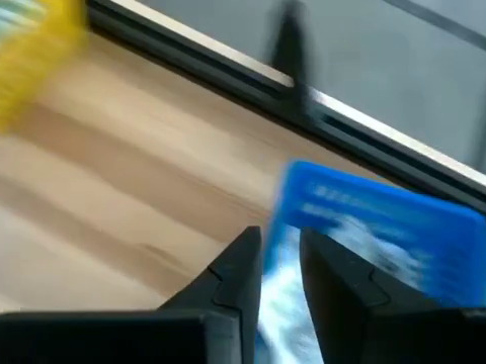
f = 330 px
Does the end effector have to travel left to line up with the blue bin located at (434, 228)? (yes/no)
No.

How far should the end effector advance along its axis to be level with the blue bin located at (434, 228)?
0.07 metres.

